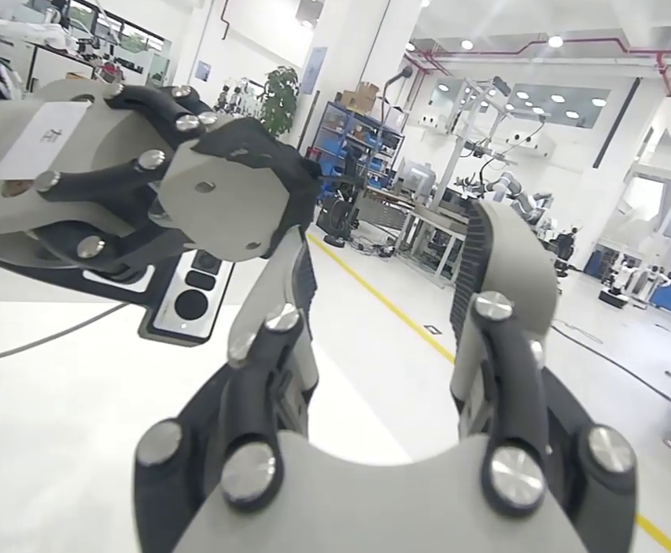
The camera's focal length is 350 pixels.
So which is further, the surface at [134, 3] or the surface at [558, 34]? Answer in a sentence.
Of the surface at [134, 3] and the surface at [558, 34], the one with the larger depth is the surface at [134, 3].
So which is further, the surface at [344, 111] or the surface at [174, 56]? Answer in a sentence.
Of the surface at [344, 111] and the surface at [174, 56], the one with the larger depth is the surface at [174, 56].
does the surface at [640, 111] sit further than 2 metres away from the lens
Yep
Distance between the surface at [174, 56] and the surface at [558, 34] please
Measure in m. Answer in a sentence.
The surface at [174, 56] and the surface at [558, 34] are 6.91 metres apart.
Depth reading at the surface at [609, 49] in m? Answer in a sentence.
From where the picture was taken, the surface at [609, 49] is about 4.87 metres away.
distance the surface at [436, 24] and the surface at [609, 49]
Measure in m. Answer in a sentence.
In the real scene, the surface at [436, 24] and the surface at [609, 49] are separated by 3.05 metres, point to point.
